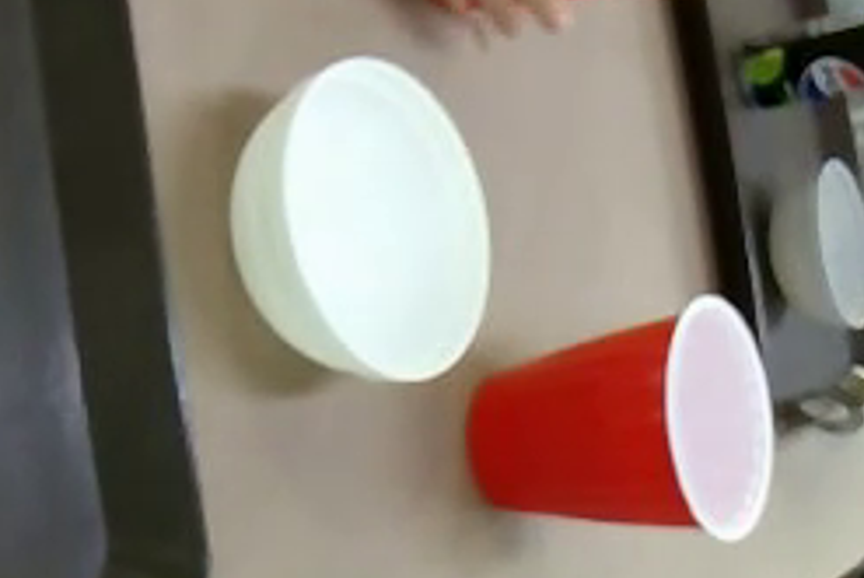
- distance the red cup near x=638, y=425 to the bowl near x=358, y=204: 0.132 m
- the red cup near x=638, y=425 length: 0.123 m
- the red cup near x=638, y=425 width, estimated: 0.075 m
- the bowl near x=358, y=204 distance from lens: 0.435 m
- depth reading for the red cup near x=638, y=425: 0.461 m
